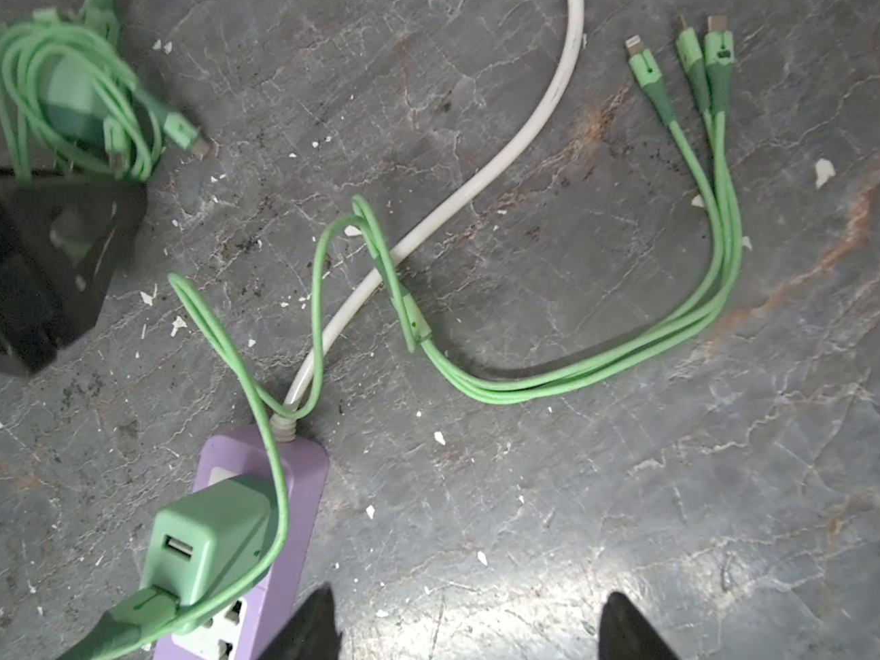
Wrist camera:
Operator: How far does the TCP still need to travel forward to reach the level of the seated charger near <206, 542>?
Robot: Approximately 5.3cm.
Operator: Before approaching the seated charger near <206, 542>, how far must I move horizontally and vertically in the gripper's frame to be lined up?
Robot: It's 9.1cm to the left and 4.1cm down in the gripper's frame.
